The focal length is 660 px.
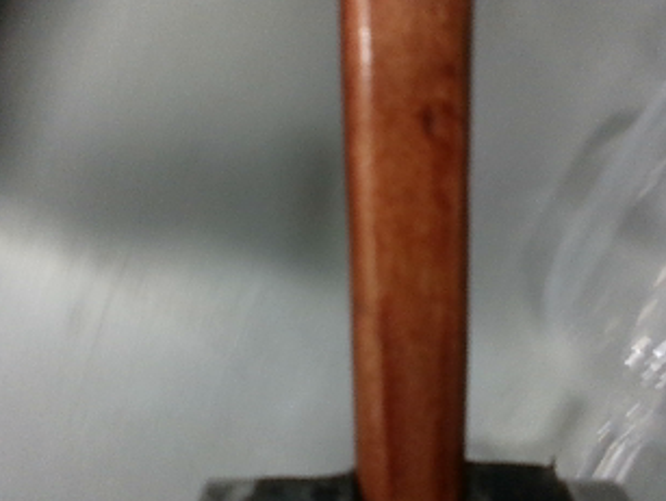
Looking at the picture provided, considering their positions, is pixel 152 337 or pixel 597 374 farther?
pixel 597 374

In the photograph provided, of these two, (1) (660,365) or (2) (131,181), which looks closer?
(2) (131,181)

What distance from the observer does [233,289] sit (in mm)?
213

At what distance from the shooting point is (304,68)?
20.6 cm

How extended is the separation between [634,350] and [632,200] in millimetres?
56

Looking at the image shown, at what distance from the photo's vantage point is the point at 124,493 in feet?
0.711

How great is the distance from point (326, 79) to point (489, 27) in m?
0.056

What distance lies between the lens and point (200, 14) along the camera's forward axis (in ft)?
0.647

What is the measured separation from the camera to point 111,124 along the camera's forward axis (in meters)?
0.198

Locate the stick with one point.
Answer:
[406, 228]

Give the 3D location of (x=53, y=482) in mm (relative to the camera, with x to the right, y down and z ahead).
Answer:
(-88, 73, 212)

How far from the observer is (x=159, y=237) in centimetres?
20.7

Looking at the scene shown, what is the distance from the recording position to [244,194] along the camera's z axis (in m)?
0.209

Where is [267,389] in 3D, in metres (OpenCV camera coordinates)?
(-0.022, 0.046, 0.221)

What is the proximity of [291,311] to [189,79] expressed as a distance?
0.079 meters

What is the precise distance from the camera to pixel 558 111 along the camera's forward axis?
0.222 m

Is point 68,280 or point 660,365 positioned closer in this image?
point 68,280

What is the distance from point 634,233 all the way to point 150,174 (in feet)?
0.544
